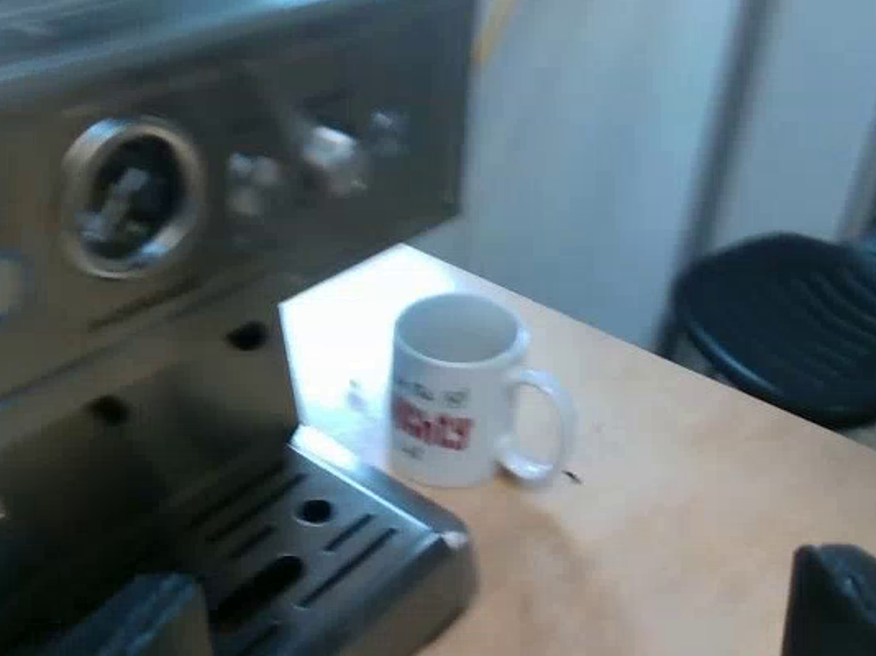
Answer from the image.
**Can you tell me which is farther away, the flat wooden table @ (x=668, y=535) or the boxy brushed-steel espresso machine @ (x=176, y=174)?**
The flat wooden table, it's more distant.

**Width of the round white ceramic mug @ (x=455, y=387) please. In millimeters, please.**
Probably around 100 millimeters.

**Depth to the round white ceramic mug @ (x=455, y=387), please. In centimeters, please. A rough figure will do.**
The round white ceramic mug @ (x=455, y=387) sits about 55 centimeters away.

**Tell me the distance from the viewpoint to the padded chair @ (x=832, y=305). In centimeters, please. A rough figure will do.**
About 115 centimeters.

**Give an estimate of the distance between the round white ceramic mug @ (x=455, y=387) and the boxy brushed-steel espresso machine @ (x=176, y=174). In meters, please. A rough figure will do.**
Somewhere around 0.29 meters.

